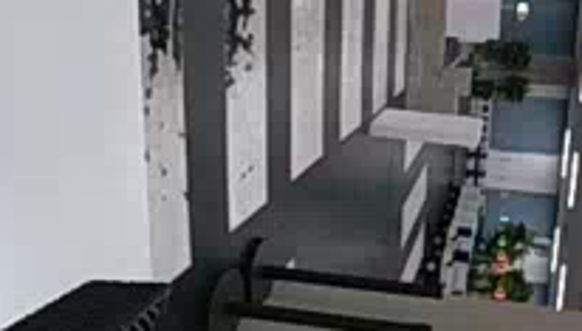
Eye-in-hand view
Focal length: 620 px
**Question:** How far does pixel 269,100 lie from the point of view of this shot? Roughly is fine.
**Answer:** around 295cm

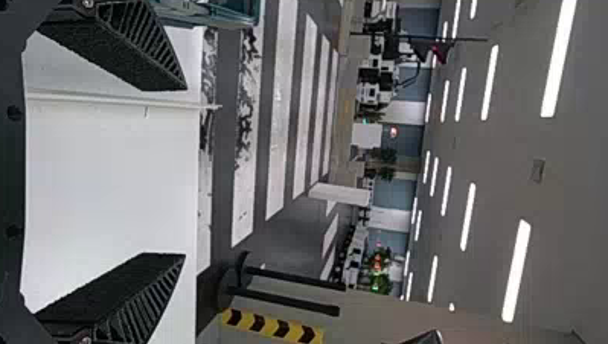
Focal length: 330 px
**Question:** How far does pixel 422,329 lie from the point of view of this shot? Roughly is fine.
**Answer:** around 251cm

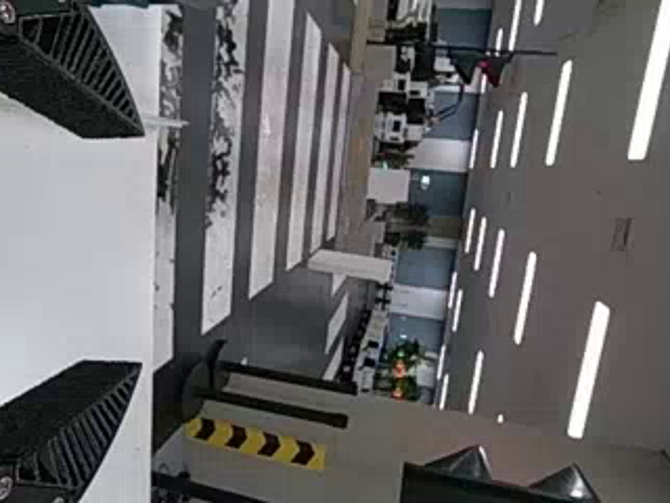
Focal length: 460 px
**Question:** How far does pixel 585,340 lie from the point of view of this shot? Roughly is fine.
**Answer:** around 412cm

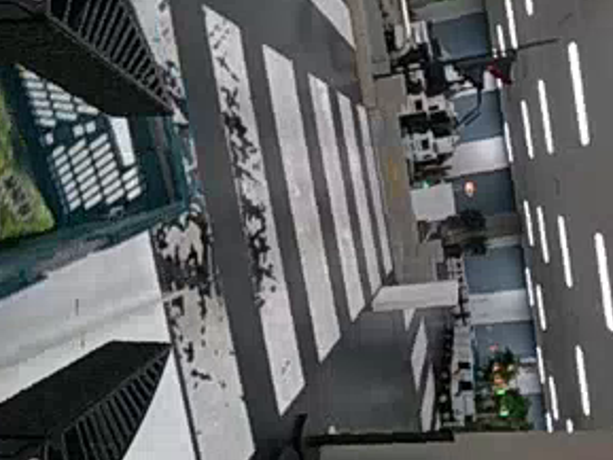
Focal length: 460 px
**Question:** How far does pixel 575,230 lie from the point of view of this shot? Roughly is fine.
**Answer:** around 683cm

